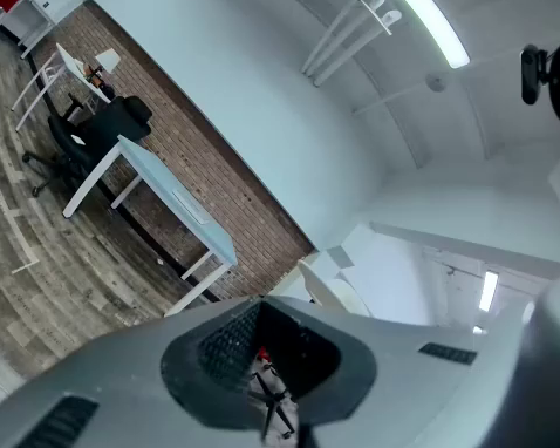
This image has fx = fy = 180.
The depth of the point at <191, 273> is 1.95 m.
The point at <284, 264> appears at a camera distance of 2.41 m.
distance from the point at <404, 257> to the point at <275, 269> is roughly 2.35 m
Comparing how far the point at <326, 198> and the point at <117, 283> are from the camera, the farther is the point at <326, 198>.
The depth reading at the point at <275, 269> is 2.38 m.
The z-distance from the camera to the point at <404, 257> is 2.88 m.
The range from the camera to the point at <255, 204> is 2.13 m.
